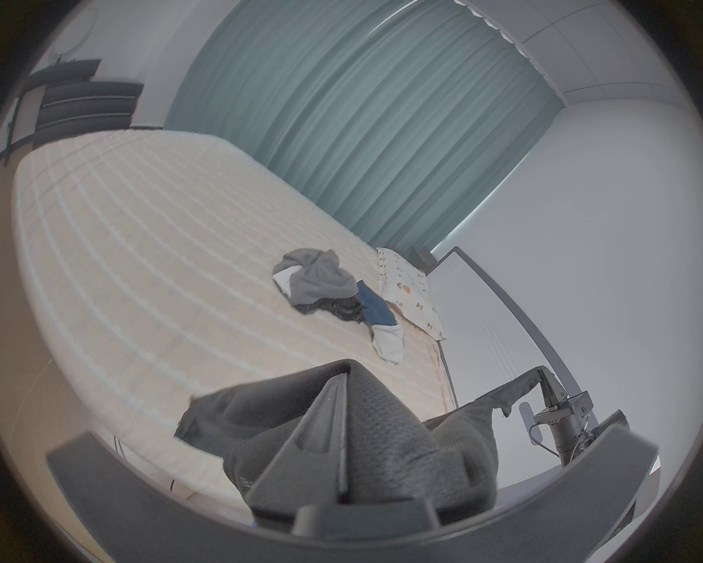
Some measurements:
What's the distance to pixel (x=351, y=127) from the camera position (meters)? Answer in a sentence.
The estimated depth of pixel (x=351, y=127) from the camera is 1.275 meters.
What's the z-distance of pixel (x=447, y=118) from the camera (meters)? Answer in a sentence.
From where the picture was taken, pixel (x=447, y=118) is about 1.136 meters away.
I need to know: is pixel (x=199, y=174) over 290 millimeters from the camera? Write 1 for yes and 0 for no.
1
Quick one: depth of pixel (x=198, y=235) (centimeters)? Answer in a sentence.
Looking through the camera, pixel (x=198, y=235) is about 44.2 centimeters away.
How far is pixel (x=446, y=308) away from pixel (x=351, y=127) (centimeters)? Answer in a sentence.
distance from pixel (x=446, y=308) to pixel (x=351, y=127) is roughly 152.5 centimeters
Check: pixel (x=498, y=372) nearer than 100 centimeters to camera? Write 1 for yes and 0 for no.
1
